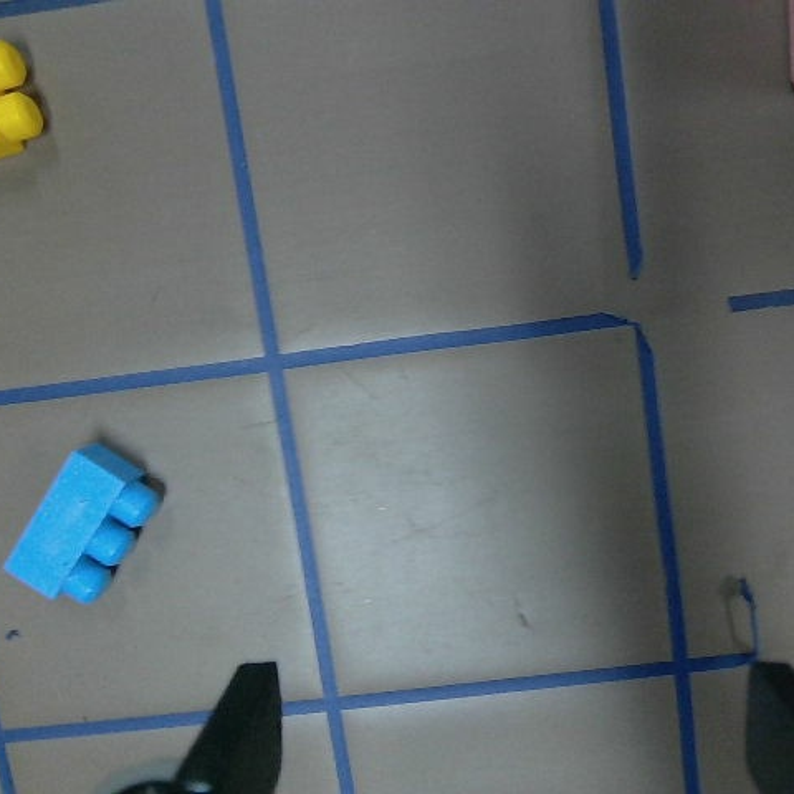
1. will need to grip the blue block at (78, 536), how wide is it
6.1 cm.
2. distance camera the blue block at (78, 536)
48.5 cm.
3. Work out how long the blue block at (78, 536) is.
9.9 cm.
